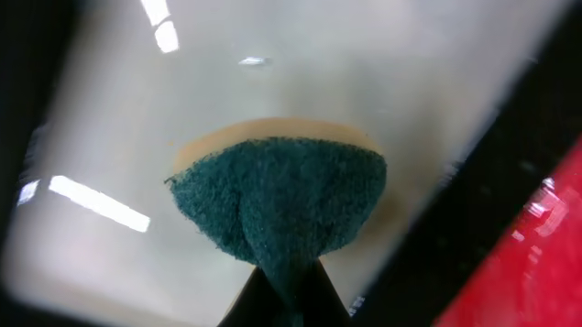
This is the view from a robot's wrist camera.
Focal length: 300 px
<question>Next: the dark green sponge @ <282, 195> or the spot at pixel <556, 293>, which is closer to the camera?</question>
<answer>the dark green sponge @ <282, 195></answer>
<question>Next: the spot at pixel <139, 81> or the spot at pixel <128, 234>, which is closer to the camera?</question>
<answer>the spot at pixel <139, 81></answer>
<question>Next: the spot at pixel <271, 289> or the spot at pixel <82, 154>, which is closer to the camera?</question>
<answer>the spot at pixel <271, 289></answer>
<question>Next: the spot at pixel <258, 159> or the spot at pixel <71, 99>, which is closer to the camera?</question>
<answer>the spot at pixel <258, 159></answer>
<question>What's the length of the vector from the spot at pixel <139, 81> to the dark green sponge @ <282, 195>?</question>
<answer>about 8.8 cm</answer>
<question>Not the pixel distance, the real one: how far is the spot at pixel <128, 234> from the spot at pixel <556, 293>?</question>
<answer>about 24.5 cm</answer>
